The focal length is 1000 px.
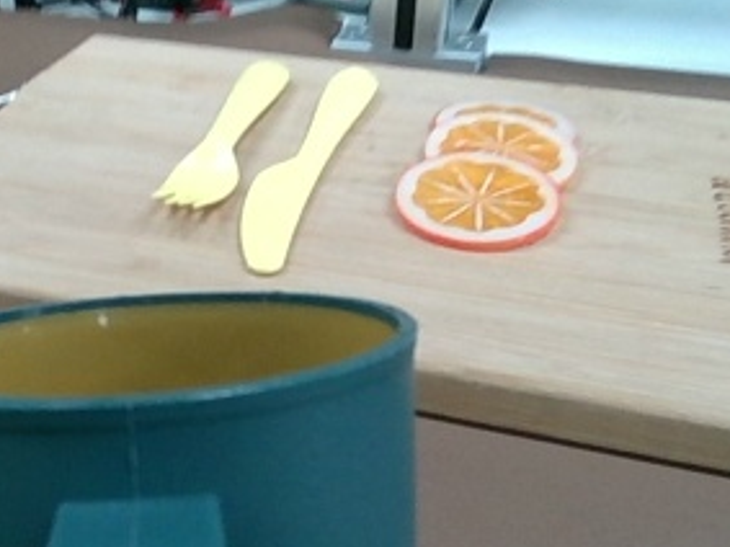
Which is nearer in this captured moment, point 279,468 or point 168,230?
point 279,468

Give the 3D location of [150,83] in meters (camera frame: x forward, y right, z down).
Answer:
(0.464, -0.100, -0.089)

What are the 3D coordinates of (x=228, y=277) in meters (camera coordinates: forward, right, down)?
(0.320, -0.044, 0.001)

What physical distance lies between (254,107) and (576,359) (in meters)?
0.194

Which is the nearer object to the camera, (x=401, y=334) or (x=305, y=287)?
(x=401, y=334)

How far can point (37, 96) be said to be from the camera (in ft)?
1.467

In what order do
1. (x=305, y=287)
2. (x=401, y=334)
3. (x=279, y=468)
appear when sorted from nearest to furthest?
(x=279, y=468) → (x=401, y=334) → (x=305, y=287)

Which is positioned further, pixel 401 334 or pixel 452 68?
pixel 452 68

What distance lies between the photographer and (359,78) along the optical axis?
46.1cm

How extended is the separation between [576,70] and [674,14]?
0.531 ft

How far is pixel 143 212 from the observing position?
0.354 meters

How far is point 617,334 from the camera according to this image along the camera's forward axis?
0.306 meters

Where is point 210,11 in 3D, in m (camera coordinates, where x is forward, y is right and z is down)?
(0.645, -0.101, -0.168)

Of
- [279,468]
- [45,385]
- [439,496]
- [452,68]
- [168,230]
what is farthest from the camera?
[452,68]

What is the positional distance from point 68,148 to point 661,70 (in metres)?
0.320

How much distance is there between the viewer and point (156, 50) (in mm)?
502

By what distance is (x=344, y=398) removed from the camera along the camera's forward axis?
0.385ft

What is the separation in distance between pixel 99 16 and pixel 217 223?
0.347 m

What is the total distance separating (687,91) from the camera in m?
0.530

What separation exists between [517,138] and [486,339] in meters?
0.133

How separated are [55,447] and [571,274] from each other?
25.0 centimetres

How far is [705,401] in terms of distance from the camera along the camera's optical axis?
28.0cm

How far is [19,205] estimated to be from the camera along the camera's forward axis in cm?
35.6
